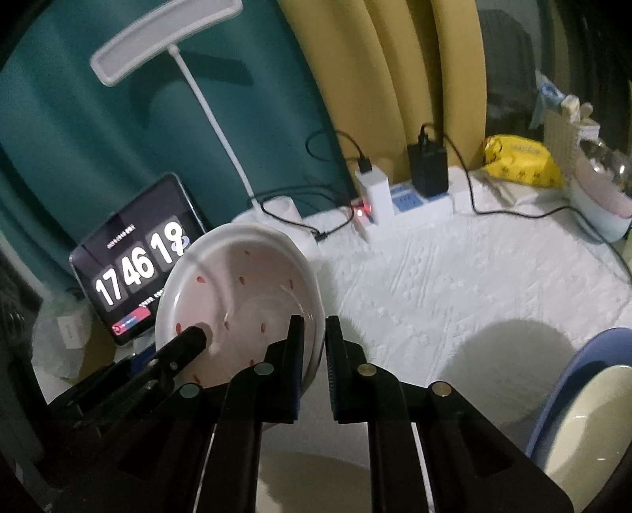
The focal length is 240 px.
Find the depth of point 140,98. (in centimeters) ~19.0 cm
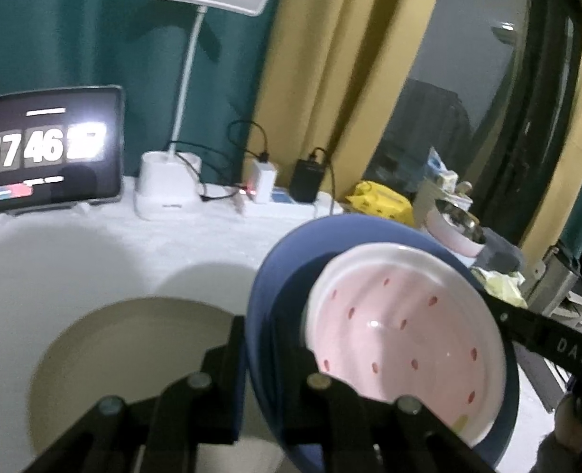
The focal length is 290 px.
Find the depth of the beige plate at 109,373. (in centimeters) ~17.5 cm
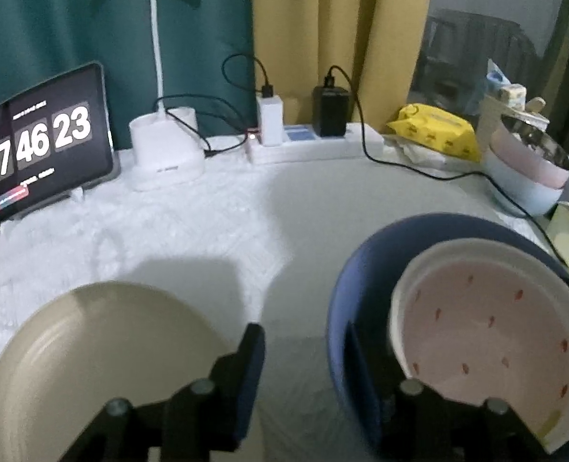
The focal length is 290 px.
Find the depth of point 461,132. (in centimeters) ~35.0 cm
